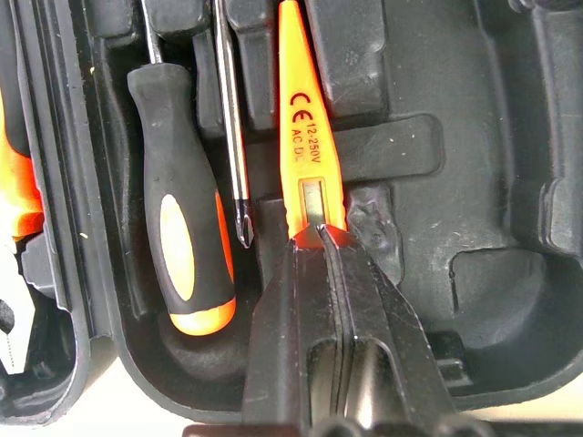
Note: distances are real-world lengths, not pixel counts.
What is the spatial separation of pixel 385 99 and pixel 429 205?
36 millimetres

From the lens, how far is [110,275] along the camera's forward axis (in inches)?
4.12

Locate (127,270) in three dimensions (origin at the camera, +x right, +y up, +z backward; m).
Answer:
(-0.050, -0.015, -0.109)

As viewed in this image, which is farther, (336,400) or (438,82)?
(438,82)

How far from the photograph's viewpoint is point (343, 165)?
11.6cm

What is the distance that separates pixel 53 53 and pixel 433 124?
11.5 cm

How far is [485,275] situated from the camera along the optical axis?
0.112 m

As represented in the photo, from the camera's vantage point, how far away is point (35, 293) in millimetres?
114

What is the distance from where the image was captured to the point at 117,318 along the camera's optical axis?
0.106 metres

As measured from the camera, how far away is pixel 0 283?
0.371 feet

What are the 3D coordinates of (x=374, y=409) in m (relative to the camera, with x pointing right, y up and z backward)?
(0.014, -0.032, -0.061)

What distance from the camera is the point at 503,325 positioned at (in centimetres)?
10.9

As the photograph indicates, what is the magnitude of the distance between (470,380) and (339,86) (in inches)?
3.46

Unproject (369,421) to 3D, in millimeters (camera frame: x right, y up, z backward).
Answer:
(14, -35, -63)

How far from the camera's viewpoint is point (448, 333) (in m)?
0.114

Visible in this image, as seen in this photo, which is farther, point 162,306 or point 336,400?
point 162,306

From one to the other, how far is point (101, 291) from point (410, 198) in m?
0.099

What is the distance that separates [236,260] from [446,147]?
0.075 metres

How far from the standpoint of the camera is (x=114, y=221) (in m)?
0.107

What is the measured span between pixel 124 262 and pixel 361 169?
79 mm
